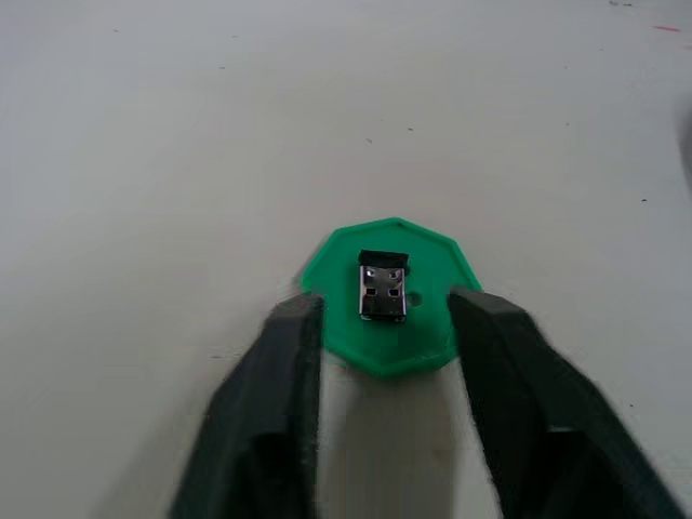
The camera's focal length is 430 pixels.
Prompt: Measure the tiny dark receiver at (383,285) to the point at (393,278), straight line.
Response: 0.4 centimeters

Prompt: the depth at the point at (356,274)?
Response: 12.1 centimeters

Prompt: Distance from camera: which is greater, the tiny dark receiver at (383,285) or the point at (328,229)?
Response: the point at (328,229)

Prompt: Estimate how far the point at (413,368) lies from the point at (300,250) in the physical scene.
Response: 5.2 centimeters

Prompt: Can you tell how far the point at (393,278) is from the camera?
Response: 11.6 centimeters

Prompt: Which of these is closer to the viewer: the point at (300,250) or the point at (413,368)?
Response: the point at (413,368)

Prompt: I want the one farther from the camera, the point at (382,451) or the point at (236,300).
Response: the point at (236,300)

